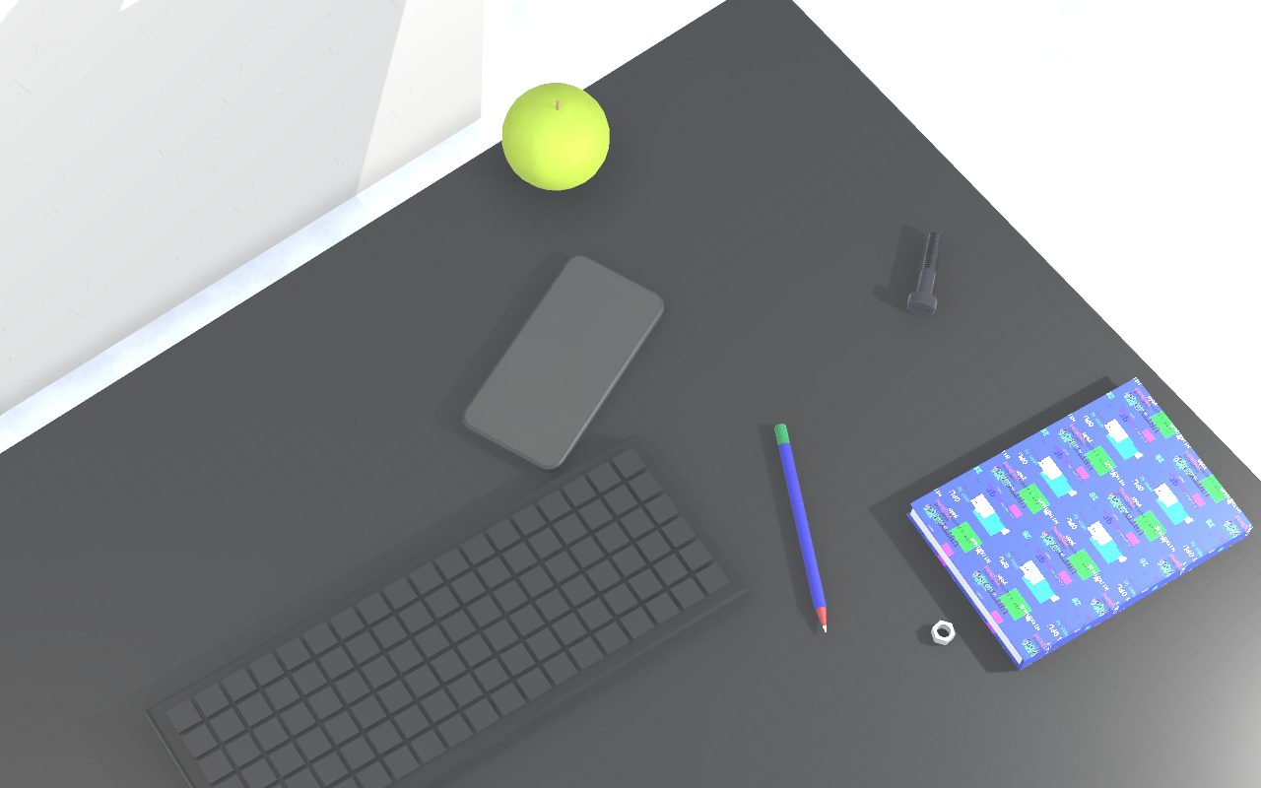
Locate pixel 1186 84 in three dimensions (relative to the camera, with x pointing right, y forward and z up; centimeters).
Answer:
(54.7, 266.1, 30.5)

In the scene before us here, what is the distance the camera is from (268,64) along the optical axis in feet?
7.421

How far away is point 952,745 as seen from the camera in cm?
167.4

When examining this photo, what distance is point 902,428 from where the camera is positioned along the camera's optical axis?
1.776m

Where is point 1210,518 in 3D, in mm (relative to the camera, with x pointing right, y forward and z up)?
(373, 1741, -80)

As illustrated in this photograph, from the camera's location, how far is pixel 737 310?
1.809 metres

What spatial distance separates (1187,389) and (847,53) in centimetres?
47.2

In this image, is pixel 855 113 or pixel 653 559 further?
pixel 855 113

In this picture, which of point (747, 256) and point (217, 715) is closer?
point (217, 715)

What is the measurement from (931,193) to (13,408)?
94.6 centimetres

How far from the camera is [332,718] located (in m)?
1.638

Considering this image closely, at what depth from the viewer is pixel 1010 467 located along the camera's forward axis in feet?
5.737

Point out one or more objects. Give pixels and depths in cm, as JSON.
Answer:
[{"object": "nut", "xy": [945, 626], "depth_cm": 170.7}, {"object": "bolt", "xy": [924, 295], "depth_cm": 180.2}]

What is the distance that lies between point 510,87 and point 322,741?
3.614 feet

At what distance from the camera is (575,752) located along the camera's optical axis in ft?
5.432

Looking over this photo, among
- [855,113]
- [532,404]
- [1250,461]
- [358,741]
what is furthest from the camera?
[1250,461]

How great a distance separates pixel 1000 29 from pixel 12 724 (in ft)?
4.568

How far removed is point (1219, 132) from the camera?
8.649 ft
